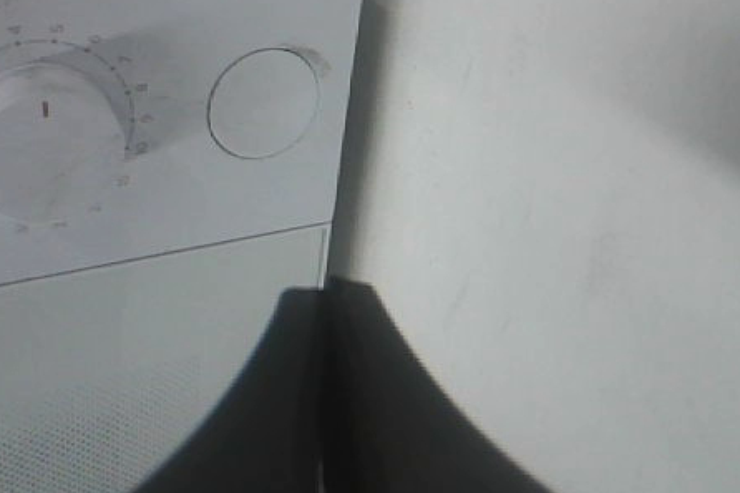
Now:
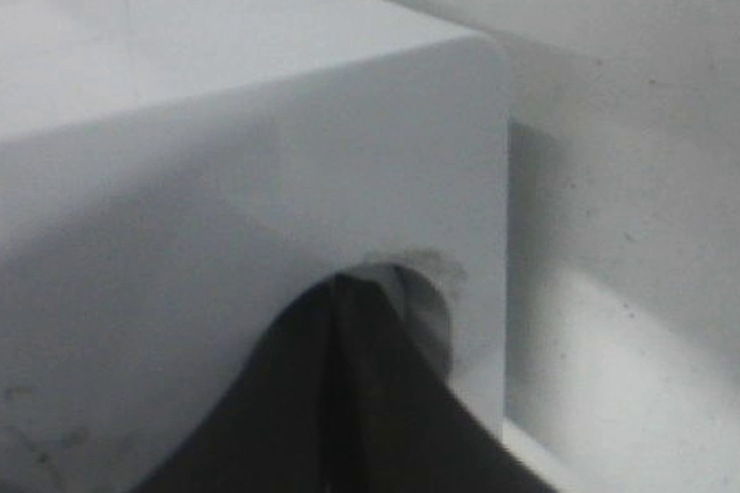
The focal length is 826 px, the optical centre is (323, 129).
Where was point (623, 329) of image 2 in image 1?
[390, 121]
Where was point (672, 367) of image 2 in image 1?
[405, 139]
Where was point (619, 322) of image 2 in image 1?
[389, 117]
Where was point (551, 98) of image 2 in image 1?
out of view
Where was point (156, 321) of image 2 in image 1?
[164, 47]
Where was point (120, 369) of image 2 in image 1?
[145, 63]
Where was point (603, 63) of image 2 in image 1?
out of view
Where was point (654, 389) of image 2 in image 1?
[397, 151]
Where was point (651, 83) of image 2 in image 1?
out of view
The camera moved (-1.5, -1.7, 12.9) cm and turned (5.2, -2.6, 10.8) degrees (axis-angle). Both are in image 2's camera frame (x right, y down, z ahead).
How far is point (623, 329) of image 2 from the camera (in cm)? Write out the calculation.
In image 1: (390, 121)
Lens distortion: small
With the camera's turn undone = (390, 121) rotated by (-5.2, 2.6, -10.8) degrees = (432, 180)
Parallax in x = 432 - 623 = -191 px
Pixels from centre = 432 - 323 = 109 px
Depth = (focal length * move right - pixels from centre * move ahead) / parallax = (826 * (-1.5) - 109 * 12.9) / (-191) = (-1239 - 1406.1) / (-191) = -2645.1 / (-191) = 13.8 cm
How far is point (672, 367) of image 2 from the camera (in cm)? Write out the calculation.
In image 1: (405, 139)
Lens distortion: small
With the camera's turn undone = (405, 139) rotated by (-5.2, 2.6, -10.8) degrees = (451, 195)
Parallax in x = 451 - 672 = -221 px
Pixels from centre = 451 - 323 = 128 px
Depth = (focal length * move right - pixels from centre * move ahead) / parallax = (826 * (-1.5) - 128 * 12.9) / (-221) = (-1239 - 1651.2) / (-221) = -2890.2 / (-221) = 13.1 cm
